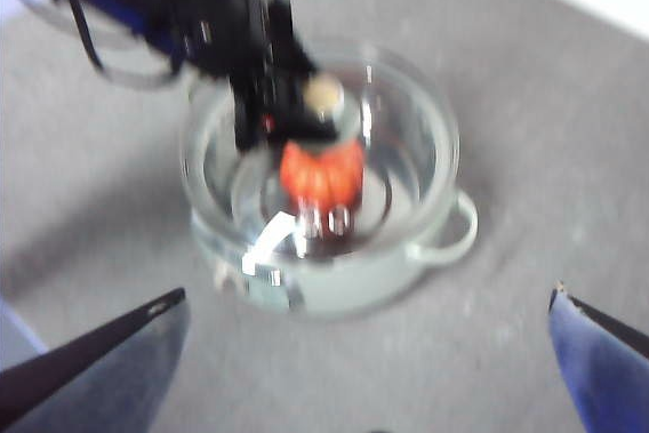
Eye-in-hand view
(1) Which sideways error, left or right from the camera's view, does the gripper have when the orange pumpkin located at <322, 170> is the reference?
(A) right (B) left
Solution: A
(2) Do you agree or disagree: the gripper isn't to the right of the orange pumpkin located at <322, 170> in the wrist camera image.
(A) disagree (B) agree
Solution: A
